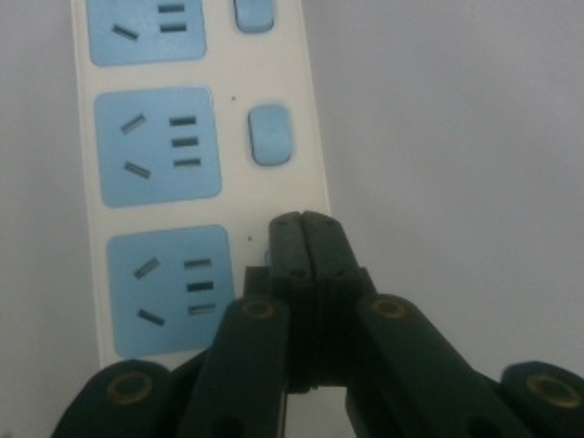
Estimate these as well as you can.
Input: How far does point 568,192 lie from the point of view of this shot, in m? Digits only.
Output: 0.166
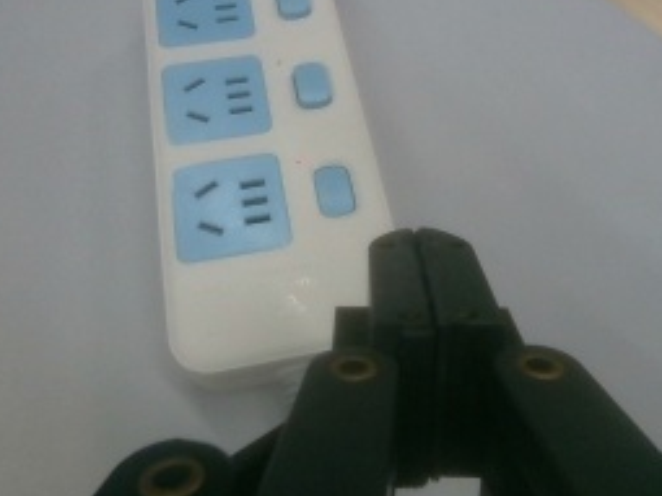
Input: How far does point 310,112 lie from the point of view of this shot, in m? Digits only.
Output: 0.192
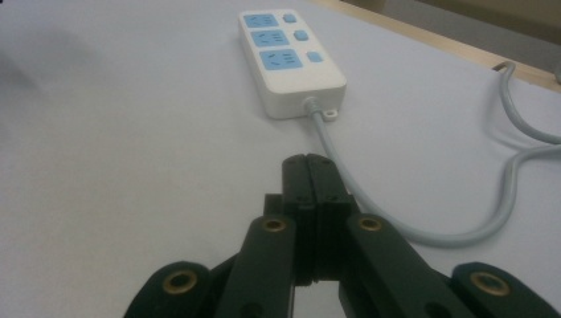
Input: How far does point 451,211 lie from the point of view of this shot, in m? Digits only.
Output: 0.199
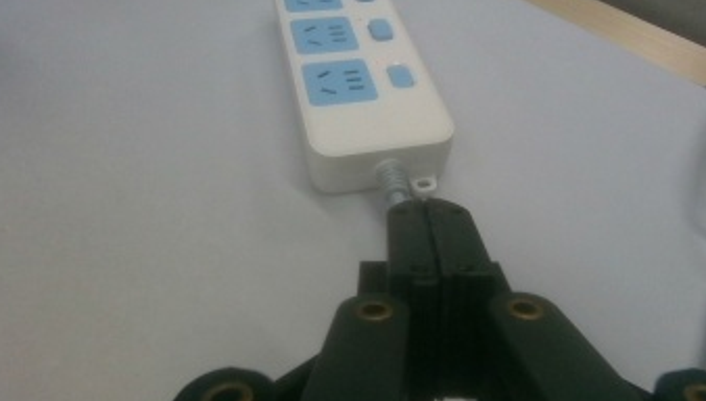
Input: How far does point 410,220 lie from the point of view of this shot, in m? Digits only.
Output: 0.110
